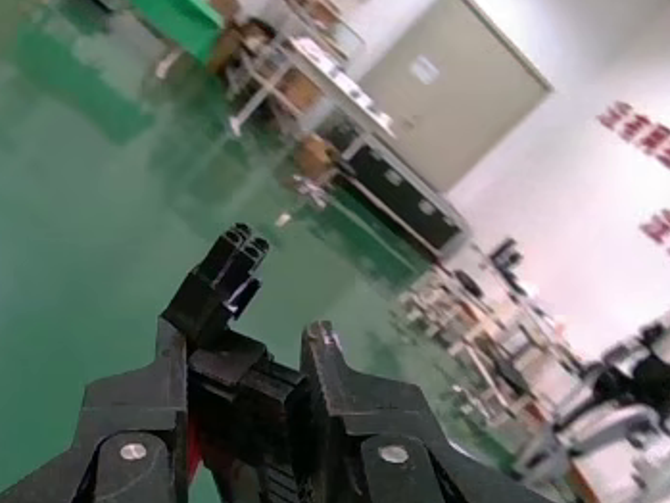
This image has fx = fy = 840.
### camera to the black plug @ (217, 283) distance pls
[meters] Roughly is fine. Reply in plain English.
From the lens, the black plug @ (217, 283) is about 0.14 meters away.

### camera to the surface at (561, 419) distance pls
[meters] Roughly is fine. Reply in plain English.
From the lens, the surface at (561, 419) is about 4.69 meters away.

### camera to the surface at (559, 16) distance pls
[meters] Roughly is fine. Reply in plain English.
From the lens, the surface at (559, 16) is about 8.10 meters away.

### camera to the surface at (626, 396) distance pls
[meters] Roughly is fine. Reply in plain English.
From the lens, the surface at (626, 396) is about 4.49 meters away.

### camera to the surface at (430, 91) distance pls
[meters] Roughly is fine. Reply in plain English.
From the lens, the surface at (430, 91) is about 8.07 meters away.

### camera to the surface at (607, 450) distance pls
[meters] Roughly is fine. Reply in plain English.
From the lens, the surface at (607, 450) is about 4.98 meters away.

